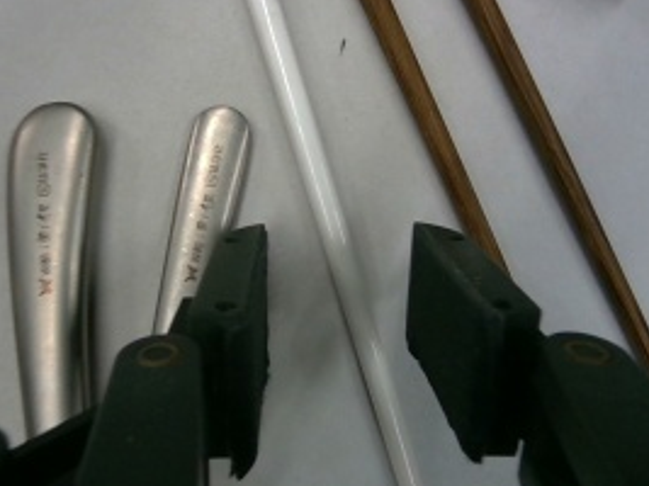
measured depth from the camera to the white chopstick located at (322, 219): 12 centimeters
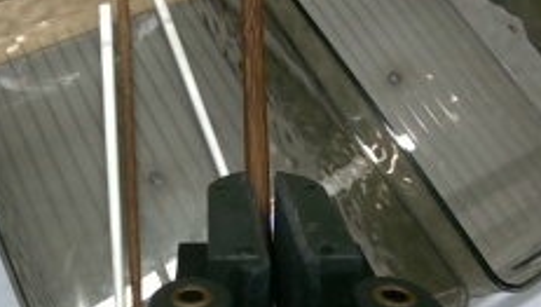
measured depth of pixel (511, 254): 30 centimeters
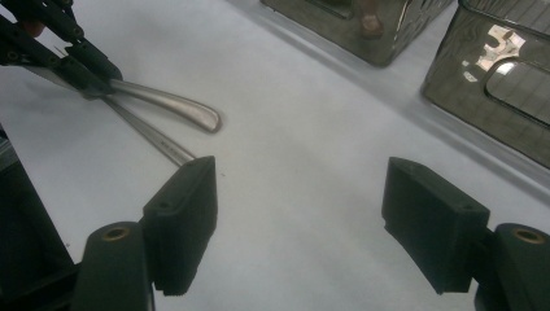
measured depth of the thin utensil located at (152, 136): 23 centimeters
